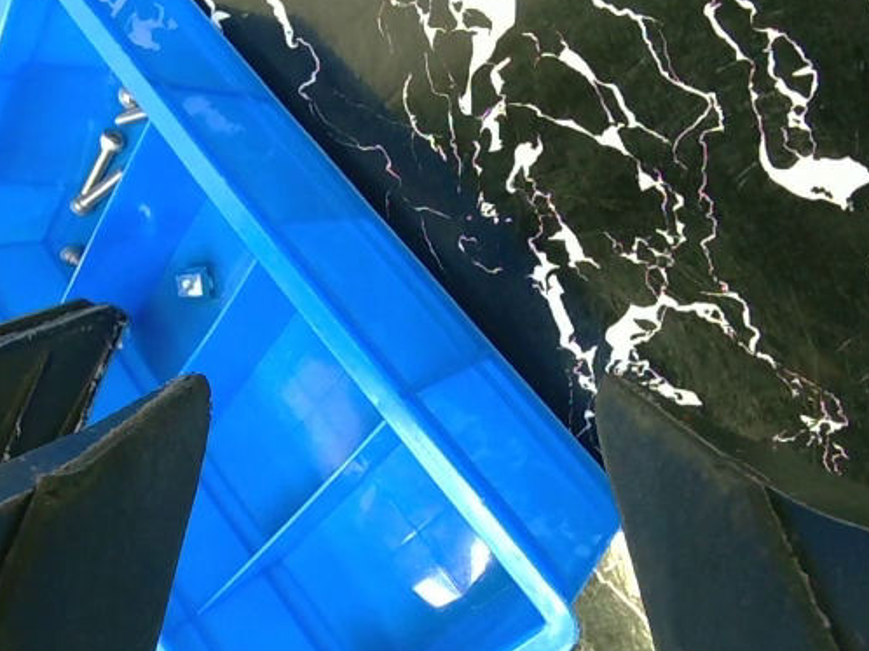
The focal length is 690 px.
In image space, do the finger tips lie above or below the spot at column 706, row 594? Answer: above
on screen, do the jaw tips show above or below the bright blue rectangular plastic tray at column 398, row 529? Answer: above
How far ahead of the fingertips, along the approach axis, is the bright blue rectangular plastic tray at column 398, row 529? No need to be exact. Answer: about 2 in
